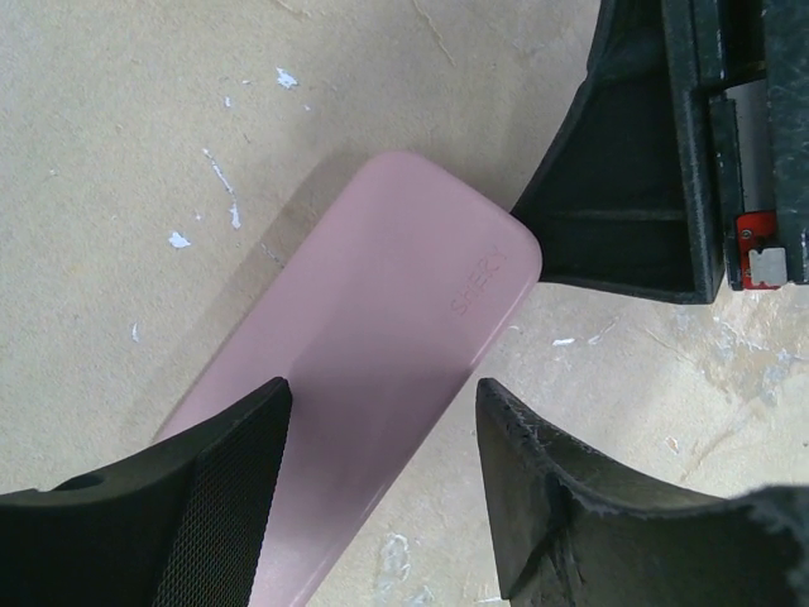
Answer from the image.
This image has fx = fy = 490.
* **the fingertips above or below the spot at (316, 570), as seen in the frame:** above
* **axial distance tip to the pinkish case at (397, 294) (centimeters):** 2.5
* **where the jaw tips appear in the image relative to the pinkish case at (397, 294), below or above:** below
